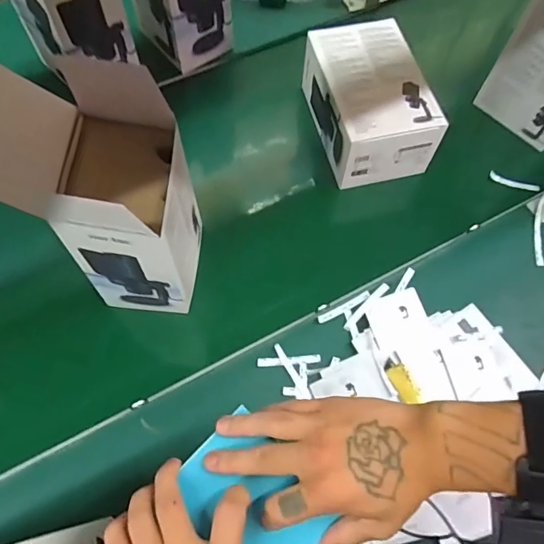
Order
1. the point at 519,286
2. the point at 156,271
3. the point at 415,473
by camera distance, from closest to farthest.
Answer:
the point at 415,473
the point at 156,271
the point at 519,286

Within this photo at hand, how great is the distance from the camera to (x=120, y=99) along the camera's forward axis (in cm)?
50.1

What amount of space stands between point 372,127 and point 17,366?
60.8 cm

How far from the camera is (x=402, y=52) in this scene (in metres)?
0.727

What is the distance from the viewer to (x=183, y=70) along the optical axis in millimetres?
828

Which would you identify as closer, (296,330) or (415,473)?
(415,473)

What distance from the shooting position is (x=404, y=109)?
0.680 metres

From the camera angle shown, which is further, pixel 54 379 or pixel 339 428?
pixel 54 379

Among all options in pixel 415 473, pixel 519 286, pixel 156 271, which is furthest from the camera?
pixel 519 286

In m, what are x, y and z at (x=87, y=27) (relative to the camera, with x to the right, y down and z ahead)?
(-0.278, -0.368, 0.699)

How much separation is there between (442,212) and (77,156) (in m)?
0.675

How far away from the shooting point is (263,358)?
24.55 inches

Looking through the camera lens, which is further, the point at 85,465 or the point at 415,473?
the point at 85,465

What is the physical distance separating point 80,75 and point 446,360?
1.815ft

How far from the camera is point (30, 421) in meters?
0.653

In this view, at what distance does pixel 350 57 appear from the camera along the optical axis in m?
0.720

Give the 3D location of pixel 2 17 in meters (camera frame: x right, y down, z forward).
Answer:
(-0.468, -0.443, 0.808)

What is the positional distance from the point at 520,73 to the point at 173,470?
77.1 cm

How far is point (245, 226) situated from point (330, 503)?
59.5cm

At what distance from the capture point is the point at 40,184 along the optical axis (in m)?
0.489

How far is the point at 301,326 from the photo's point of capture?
0.650 m

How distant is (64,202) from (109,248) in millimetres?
73

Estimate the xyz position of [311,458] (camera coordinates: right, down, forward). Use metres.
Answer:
(0.027, 0.127, 0.316)
